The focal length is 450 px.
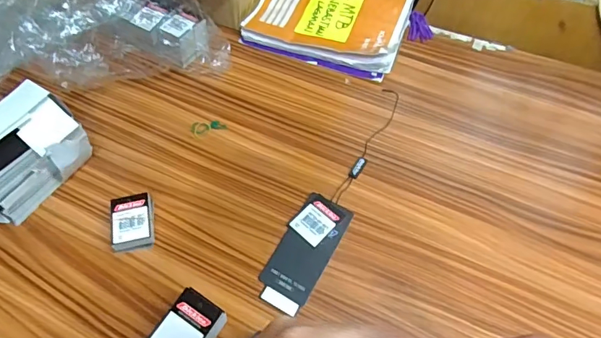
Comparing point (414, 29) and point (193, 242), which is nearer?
point (193, 242)

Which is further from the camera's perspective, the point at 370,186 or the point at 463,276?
the point at 370,186

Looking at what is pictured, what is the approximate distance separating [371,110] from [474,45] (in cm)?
18.6

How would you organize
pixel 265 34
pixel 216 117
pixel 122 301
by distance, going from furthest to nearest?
pixel 265 34, pixel 216 117, pixel 122 301

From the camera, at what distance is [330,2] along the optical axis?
2.057 ft

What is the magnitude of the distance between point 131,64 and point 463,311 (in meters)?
0.45

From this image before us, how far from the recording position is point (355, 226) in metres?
0.46

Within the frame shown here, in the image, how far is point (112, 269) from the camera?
16.92 inches

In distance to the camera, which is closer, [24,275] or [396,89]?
[24,275]

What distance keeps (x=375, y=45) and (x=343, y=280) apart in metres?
0.31

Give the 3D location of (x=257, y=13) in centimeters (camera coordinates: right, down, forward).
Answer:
(-6.1, -22.1, 61.6)

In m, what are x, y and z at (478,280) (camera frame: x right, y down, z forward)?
(0.160, 0.100, 0.436)

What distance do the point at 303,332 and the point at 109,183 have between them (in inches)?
14.05

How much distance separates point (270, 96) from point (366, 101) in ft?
0.39

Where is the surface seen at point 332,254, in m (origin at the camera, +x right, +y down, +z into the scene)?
(0.029, 0.082, 0.447)

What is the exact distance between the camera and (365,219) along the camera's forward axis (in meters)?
0.47

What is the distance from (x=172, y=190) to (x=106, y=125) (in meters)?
0.13

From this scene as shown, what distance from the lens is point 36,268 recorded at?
425 millimetres

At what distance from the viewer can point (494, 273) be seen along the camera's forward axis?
44.2 centimetres

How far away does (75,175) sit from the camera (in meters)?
0.48

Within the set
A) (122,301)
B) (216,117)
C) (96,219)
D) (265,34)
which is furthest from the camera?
(265,34)

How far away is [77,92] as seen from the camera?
1.743 feet

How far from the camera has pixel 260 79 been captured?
56.5 cm
